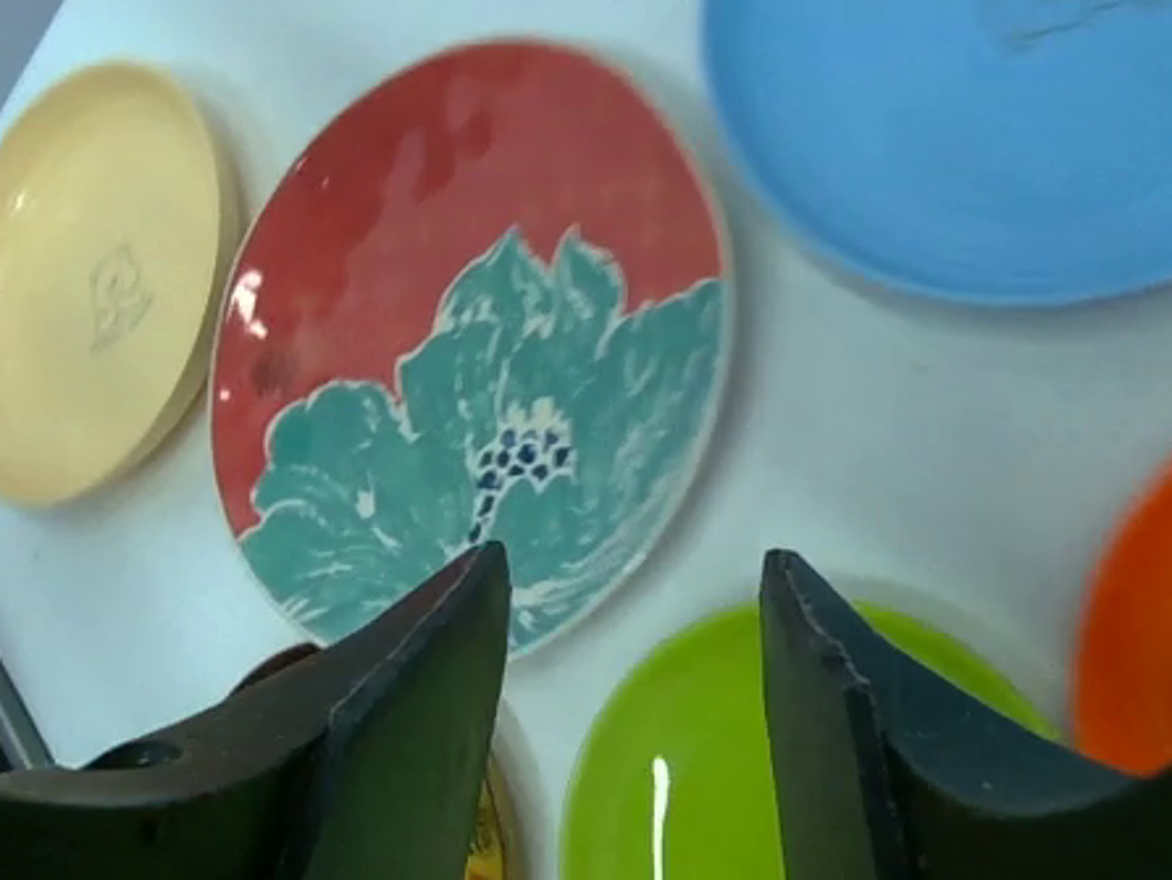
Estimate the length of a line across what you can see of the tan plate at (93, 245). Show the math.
True size ≈ 19.7 cm
Opposite edges: (31, 503), (134, 65)
Size in the image = √((134 − 31)² + (503 − 65)²) = 450 px
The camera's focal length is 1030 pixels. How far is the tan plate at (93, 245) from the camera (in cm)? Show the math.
Depth = focal length × true size / size in the image = 1030 × 19.7 / 450 = 45.1 cm
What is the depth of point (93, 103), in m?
0.470
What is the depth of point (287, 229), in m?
0.385
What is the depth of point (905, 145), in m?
0.294
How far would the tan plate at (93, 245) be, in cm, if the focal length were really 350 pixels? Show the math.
Depth = focal length × true size / size in the image = 350 × 19.7 / 450 = 15.3 cm
